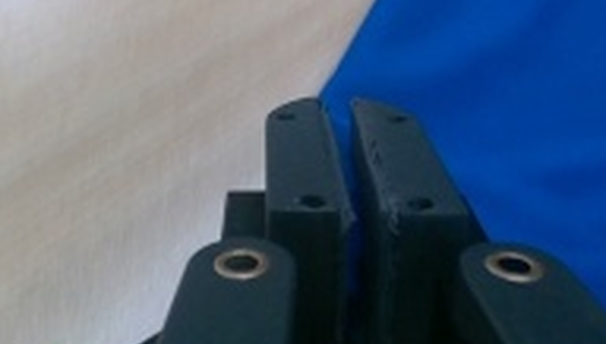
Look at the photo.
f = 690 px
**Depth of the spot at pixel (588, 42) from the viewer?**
175mm

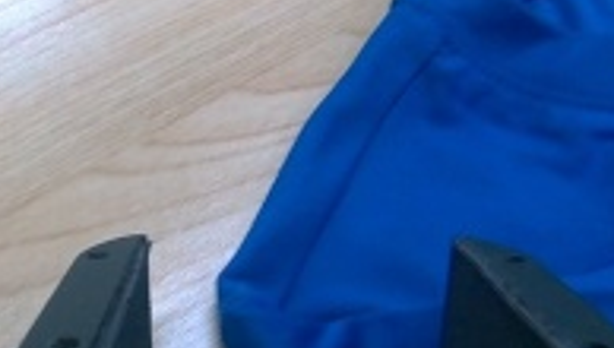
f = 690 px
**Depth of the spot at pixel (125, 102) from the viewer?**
142mm

